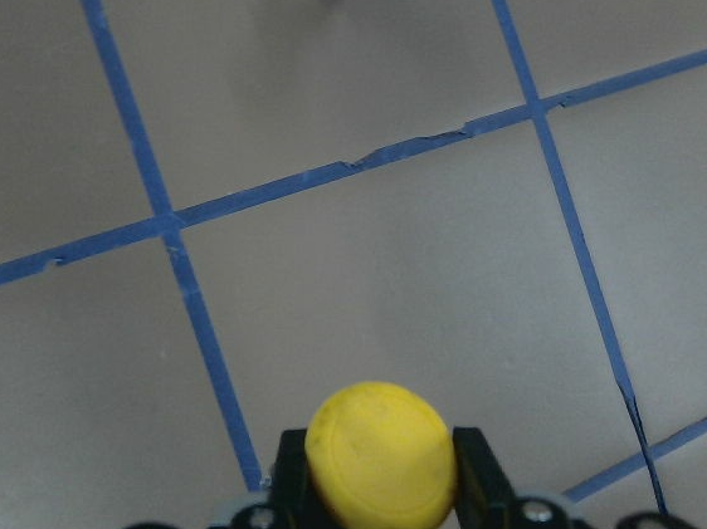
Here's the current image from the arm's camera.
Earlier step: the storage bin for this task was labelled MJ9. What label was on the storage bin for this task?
The storage bin was labelled MJ9.

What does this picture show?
A bright yellow object is at the black gripper, above a grey surface marked with blue tape lines.

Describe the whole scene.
The camera looks down on a plain grey surface crossed by strips of blue tape that form a grid. Some of the tape has ragged or torn edges. At the bottom of the view, a yellow object sits between the dark parts of the gripper.

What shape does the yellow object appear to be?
Round, like a ball

Is the point at 380,461 nearer than 20 cm to the camera or not?
Yes.

